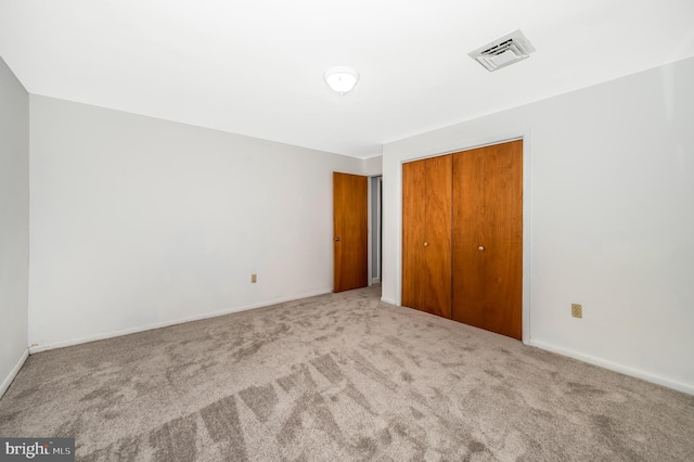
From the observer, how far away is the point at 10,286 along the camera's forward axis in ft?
6.57

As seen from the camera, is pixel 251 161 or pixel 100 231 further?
pixel 251 161

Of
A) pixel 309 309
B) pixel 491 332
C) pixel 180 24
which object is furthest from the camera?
pixel 309 309

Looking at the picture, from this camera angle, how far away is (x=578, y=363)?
2.24 meters

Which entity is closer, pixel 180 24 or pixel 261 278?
pixel 180 24

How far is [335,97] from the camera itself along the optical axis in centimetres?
244

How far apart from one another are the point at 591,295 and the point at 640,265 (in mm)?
399

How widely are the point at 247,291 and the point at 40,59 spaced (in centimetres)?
280

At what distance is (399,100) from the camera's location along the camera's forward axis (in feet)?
8.26

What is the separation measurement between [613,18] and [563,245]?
1.65 metres

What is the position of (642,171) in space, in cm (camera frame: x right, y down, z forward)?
(223, -45, 203)

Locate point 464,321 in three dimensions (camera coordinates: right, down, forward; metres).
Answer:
(1.37, 1.05, 3.12)

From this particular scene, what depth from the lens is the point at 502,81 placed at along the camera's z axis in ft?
7.15

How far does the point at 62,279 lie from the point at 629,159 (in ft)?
16.3

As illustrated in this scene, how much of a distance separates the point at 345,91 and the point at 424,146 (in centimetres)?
171

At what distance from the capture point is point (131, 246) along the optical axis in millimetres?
2834

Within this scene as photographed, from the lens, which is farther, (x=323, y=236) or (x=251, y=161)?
(x=323, y=236)

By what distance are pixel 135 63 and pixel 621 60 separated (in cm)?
347

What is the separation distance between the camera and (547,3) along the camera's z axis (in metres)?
1.40

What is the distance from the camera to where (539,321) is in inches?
100.0

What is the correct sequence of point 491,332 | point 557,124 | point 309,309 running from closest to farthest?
point 557,124, point 491,332, point 309,309

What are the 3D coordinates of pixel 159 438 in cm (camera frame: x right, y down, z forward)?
(-102, 113, 146)

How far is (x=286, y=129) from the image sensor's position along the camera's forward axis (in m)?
3.36
